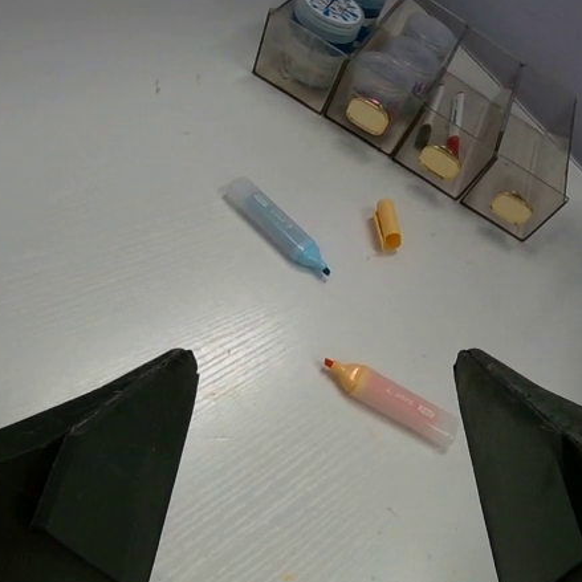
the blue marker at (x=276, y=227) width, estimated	25 millimetres.
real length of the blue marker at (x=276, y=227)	104 millimetres.
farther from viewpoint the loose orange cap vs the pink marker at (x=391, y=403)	The loose orange cap.
